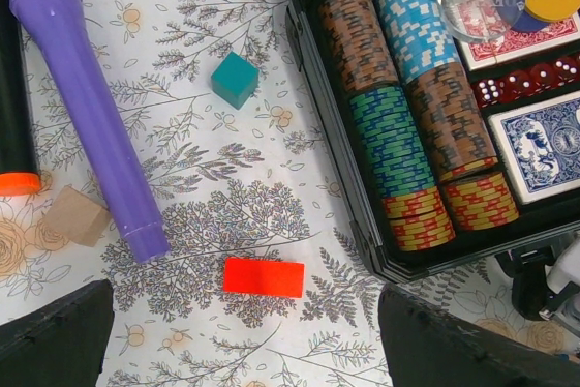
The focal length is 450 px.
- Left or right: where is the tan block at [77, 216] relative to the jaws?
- left
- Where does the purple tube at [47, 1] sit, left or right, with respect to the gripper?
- left
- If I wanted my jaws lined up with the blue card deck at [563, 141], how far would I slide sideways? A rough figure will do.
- right 22 cm
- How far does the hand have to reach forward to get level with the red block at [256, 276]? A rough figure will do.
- approx. 9 cm
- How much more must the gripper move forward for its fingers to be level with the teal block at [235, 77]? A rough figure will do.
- approx. 21 cm
